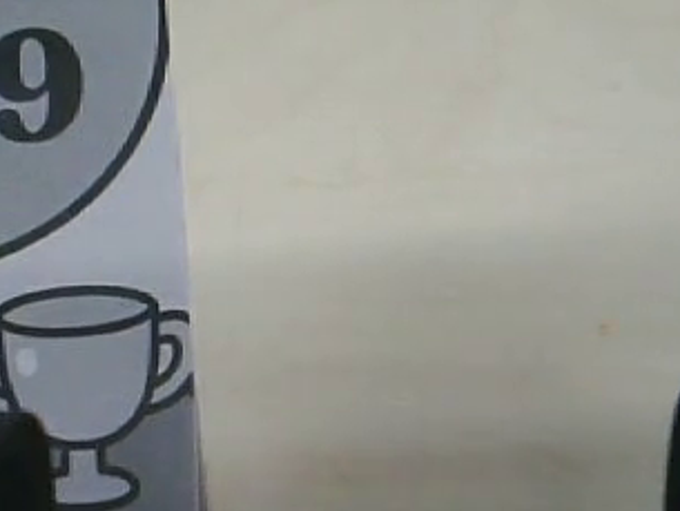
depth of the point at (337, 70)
211 millimetres.
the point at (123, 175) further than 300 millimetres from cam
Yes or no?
No.
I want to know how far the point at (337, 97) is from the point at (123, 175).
45 millimetres.
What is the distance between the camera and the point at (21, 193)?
217 millimetres.
